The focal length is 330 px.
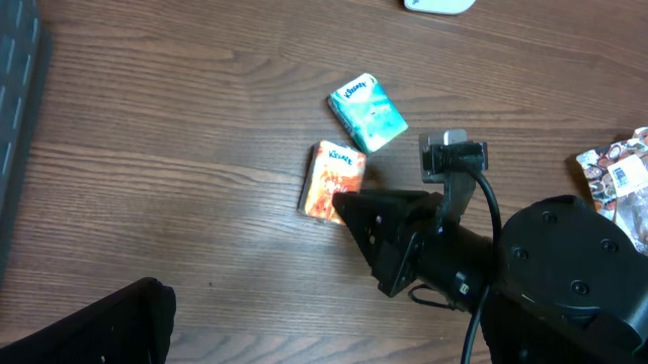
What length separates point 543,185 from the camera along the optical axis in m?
0.408

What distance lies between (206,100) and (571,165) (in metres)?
0.453

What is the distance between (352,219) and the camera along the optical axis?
0.305 meters

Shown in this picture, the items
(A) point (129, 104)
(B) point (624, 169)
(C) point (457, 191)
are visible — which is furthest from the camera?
(B) point (624, 169)

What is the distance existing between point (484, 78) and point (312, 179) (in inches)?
10.43

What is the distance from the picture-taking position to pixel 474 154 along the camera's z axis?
0.752ft

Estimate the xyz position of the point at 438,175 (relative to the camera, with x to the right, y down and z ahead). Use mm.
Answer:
(84, -6, 244)

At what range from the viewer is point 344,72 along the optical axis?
0.368 m

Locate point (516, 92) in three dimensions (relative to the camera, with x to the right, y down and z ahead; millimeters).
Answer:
(245, -116, 418)

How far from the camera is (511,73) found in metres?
0.420

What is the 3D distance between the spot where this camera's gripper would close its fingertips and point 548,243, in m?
0.131

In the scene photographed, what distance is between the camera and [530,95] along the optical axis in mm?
422

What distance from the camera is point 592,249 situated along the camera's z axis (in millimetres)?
156

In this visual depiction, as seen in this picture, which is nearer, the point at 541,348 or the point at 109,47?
the point at 541,348

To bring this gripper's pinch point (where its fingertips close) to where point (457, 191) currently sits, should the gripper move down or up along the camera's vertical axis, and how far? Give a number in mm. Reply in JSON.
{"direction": "up", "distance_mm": 27}

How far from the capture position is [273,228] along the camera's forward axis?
0.330 metres

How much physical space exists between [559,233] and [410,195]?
0.439ft

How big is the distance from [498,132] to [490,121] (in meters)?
0.017

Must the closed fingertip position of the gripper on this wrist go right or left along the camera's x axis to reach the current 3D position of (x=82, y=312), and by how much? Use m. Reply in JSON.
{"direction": "left", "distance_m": 0.051}

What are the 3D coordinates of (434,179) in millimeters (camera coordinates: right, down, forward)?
(82, -3, 247)

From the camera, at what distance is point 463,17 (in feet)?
1.359

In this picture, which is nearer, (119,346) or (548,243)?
(119,346)

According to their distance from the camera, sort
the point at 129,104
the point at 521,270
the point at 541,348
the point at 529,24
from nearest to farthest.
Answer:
the point at 541,348
the point at 521,270
the point at 129,104
the point at 529,24

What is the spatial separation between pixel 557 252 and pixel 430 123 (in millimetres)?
247

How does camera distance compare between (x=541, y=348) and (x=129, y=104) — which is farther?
(x=129, y=104)

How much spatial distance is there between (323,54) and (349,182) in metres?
0.152

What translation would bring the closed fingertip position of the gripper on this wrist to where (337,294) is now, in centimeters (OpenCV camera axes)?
(1.3, 8.1, 24.1)
